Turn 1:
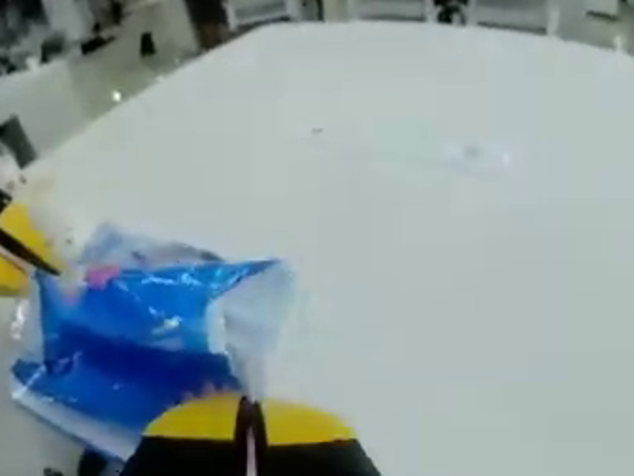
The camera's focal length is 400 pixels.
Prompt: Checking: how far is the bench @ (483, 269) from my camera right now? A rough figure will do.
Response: 0.29 meters

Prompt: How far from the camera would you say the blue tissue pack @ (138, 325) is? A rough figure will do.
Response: 0.15 meters

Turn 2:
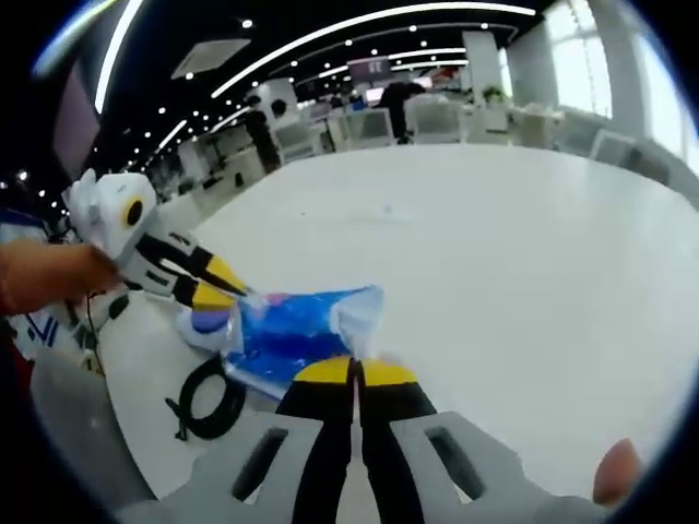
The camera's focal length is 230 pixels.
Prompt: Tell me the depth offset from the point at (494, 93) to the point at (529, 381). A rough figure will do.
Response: -1.89 meters

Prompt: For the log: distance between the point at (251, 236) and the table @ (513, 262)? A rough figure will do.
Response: 0.51 meters

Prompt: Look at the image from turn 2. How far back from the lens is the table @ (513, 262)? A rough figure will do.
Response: 0.25 meters

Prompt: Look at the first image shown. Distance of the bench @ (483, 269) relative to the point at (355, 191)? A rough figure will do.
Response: 0.15 meters

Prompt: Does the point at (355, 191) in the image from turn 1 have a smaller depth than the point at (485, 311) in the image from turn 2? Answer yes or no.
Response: no

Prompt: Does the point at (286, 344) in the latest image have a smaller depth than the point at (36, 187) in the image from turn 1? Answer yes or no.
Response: yes

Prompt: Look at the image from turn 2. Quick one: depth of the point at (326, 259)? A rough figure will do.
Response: 0.35 meters

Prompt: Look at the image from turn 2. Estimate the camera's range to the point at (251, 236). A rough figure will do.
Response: 0.50 meters

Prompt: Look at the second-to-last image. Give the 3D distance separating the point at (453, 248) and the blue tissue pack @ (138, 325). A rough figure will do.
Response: 0.25 meters

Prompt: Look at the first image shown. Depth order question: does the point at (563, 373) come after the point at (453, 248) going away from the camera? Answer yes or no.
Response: no

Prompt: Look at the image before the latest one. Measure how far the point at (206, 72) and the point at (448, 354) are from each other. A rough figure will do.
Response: 0.77 meters

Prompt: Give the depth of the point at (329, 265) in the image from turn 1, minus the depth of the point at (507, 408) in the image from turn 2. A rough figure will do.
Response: 0.19 meters

